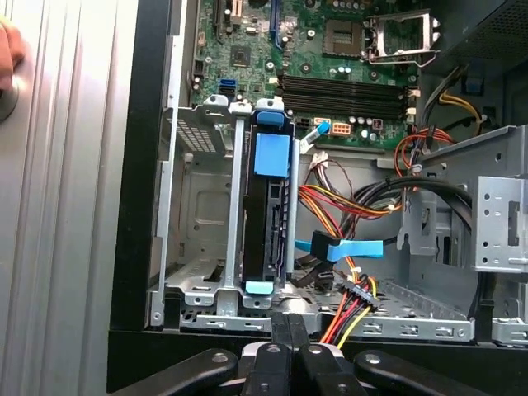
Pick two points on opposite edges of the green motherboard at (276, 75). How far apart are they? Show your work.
Actual size ~ 24.5 cm
Endpoints: (193, 75), (417, 75)
Size in the image = 417 - 193 = 224 px
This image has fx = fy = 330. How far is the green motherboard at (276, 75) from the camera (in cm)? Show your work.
Distance from the camera = focal length * actual size / size in the image = 330 * 24.5 / 224 = 36.1 cm
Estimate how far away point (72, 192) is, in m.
0.35
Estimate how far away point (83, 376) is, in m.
0.35
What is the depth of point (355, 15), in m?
0.36
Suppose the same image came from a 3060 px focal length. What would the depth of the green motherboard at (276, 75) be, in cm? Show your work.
Distance from the camera = focal length * actual size / size in the image = 3060 * 24.5 / 224 = 334.7 cm
